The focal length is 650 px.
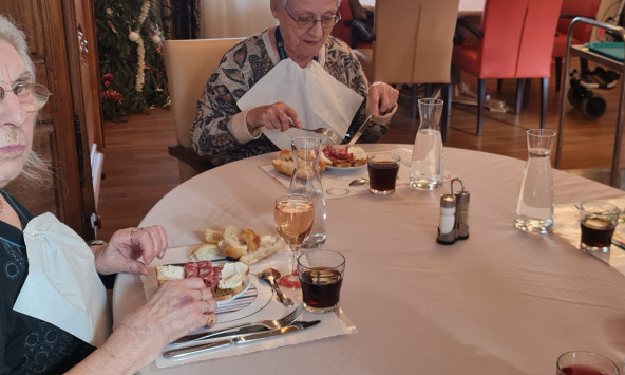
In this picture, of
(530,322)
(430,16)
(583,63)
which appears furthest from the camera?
(583,63)

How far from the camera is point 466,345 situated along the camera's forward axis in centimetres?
96

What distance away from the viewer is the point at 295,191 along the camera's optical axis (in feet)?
4.24

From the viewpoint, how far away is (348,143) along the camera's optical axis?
2.01 meters

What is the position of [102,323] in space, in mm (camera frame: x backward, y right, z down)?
(-1106, -359, 234)

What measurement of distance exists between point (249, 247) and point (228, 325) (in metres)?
0.24

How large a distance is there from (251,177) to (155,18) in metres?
4.11

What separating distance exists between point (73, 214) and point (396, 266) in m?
1.67

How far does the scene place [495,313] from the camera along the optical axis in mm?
1049

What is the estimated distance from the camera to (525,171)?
53.8 inches

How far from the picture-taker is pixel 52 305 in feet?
3.28

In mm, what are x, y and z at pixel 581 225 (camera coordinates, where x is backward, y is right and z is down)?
(-1266, 506, 71)

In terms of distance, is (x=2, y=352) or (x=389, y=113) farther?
(x=389, y=113)

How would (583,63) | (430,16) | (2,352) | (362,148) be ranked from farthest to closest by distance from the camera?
(583,63) → (430,16) → (362,148) → (2,352)

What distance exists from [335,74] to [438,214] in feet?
2.95

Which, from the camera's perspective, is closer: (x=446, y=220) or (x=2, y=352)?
(x=2, y=352)

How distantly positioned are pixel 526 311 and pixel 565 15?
4.91 m

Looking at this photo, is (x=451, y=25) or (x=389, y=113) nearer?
(x=389, y=113)

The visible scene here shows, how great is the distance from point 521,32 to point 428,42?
677 millimetres

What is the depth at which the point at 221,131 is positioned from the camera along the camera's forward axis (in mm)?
1999

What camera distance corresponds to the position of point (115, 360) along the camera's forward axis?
2.94 feet

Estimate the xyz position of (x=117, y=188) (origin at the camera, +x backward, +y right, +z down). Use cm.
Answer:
(-370, -112, 1)

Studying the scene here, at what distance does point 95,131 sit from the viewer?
4.03m
